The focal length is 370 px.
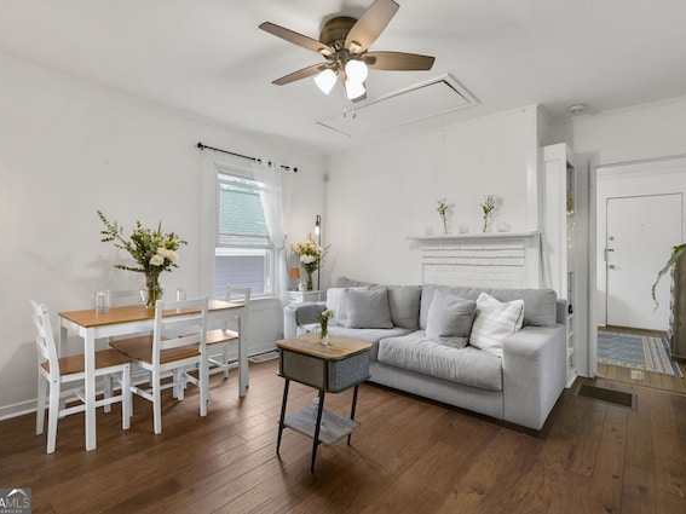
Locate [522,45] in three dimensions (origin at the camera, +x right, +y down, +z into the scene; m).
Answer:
(1.21, -1.43, 2.52)

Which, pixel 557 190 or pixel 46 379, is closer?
pixel 46 379

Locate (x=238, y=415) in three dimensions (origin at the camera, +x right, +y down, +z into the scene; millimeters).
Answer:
(-805, 1224, 2875)

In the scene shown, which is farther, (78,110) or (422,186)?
(422,186)

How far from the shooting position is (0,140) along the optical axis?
2.75 metres

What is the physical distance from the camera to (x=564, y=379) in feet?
11.0

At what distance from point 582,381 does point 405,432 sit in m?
2.15

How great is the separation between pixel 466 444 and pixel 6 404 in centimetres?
336

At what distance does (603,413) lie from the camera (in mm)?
2970

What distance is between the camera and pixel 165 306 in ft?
8.57

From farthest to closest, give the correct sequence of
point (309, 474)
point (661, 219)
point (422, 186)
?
point (661, 219) > point (422, 186) > point (309, 474)

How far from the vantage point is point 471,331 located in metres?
3.20

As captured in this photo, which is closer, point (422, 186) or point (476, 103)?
point (476, 103)

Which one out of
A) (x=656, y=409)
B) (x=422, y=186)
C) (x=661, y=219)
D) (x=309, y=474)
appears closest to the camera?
(x=309, y=474)

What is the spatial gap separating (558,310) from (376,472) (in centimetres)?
219

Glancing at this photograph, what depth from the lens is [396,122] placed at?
159 inches

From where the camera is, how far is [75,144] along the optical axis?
310 centimetres

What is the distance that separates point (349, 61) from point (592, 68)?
1.93 m

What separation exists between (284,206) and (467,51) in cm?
277

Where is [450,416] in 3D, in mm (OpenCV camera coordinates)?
(832, 1235, 2885)

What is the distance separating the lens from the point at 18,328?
2841mm

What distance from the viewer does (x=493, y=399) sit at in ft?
9.09

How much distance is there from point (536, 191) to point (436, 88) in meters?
1.36
